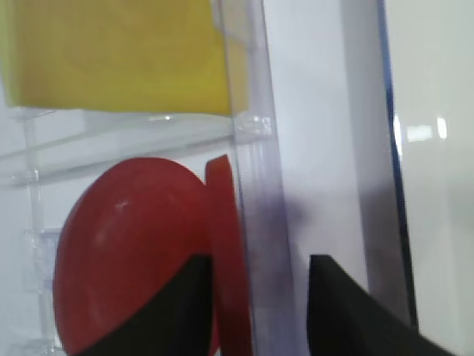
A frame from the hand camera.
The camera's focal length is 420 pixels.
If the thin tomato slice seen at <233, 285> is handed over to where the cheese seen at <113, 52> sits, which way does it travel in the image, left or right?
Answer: left
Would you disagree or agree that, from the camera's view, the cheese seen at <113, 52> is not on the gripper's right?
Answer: agree
